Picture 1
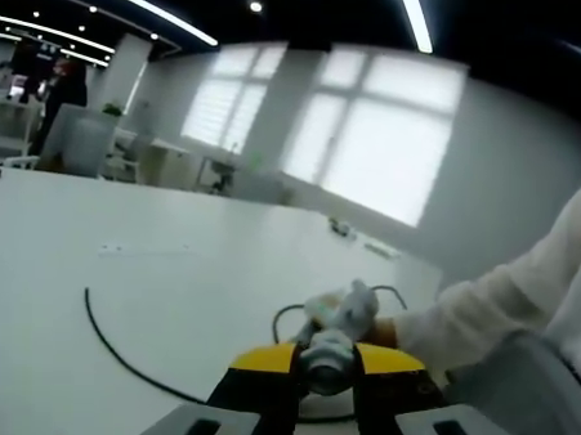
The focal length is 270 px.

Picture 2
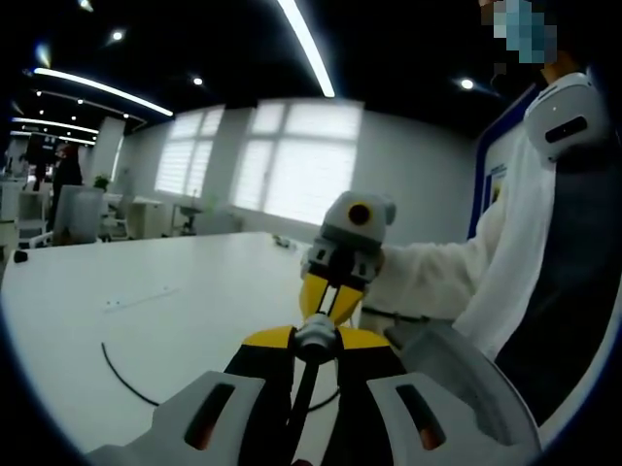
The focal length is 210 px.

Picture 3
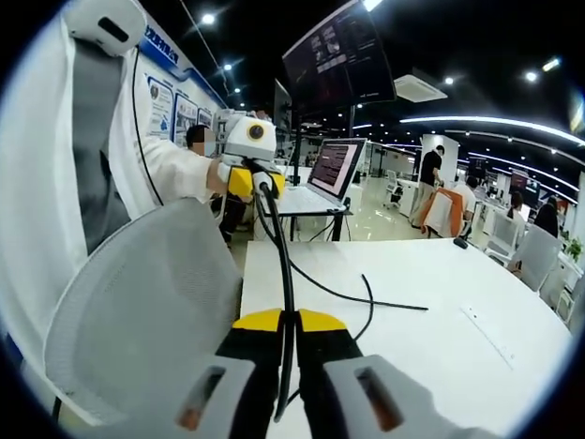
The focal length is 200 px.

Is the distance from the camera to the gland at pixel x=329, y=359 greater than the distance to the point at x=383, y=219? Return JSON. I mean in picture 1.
{"value": false}
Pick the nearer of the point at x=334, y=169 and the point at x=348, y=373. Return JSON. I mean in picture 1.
{"value": "point at x=348, y=373"}
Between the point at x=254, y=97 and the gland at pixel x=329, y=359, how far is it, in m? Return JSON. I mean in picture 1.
{"value_m": 3.63}
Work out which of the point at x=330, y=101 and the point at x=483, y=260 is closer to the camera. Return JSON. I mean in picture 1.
{"value": "point at x=483, y=260"}
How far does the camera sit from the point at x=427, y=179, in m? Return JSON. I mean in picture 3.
{"value_m": 2.83}
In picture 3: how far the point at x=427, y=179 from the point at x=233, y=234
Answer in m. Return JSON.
{"value_m": 3.26}
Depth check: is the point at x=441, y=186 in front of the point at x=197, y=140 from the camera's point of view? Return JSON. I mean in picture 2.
{"value": true}
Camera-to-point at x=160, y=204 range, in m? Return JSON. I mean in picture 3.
{"value_m": 0.30}
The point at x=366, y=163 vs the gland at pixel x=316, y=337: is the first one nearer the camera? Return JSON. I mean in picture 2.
{"value": false}
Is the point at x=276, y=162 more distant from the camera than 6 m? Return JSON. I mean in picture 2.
{"value": false}
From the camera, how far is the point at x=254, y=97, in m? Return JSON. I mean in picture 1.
{"value_m": 3.30}
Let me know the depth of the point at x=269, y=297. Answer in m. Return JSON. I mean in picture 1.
{"value_m": 0.59}
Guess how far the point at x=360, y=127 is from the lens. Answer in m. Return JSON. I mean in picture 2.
{"value_m": 2.28}
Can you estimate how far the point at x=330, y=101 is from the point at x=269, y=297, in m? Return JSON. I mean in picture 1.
{"value_m": 2.62}
